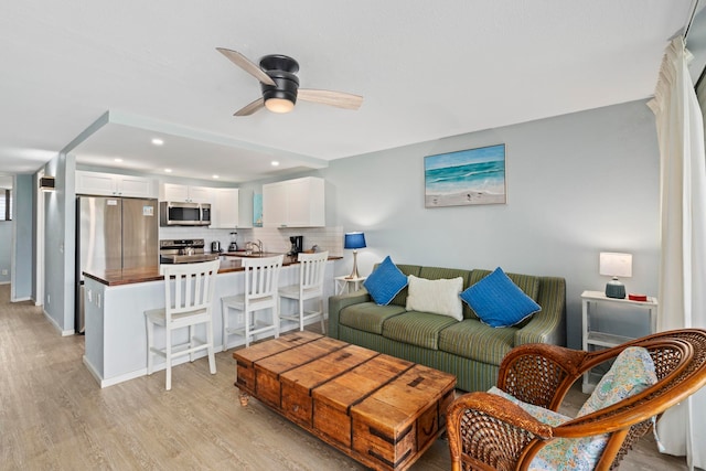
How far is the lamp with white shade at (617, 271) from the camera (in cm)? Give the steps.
Opposite edges: (615, 252), (615, 299)
True size ~ 37.3 cm
Apparent size = 299 - 252 = 47 px
Focal length ~ 330 px
Depth = focal length * true size / apparent size = 330 * 37.3 / 47 = 261.9 cm
